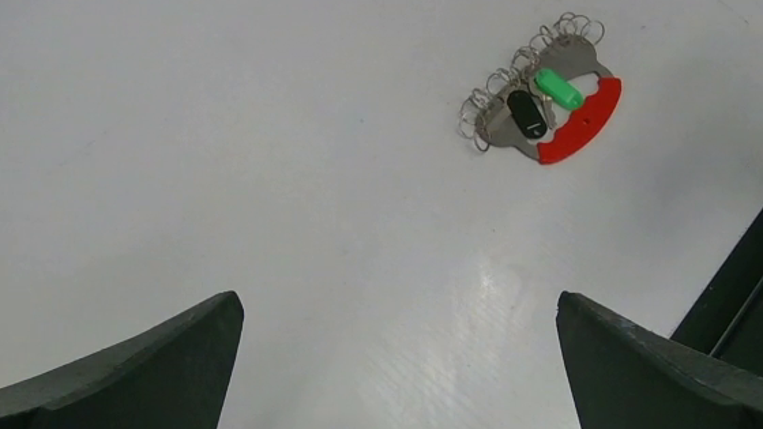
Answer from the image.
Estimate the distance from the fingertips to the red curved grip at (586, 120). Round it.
15 inches away.
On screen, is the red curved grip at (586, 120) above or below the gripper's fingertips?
The red curved grip at (586, 120) appears above the gripper's fingertips in the picture.
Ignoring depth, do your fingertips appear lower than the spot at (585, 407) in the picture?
No.
